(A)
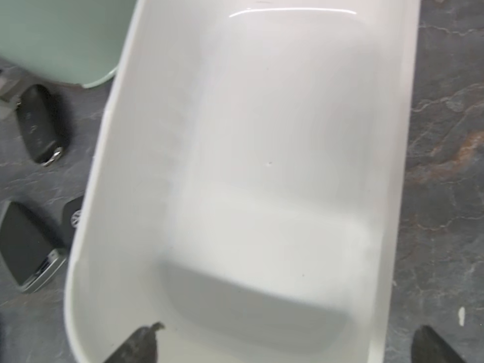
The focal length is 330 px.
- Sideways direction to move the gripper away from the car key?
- right
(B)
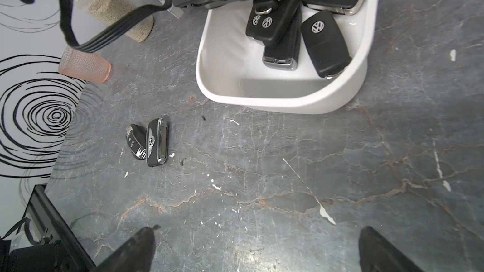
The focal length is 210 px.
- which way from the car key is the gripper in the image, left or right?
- left
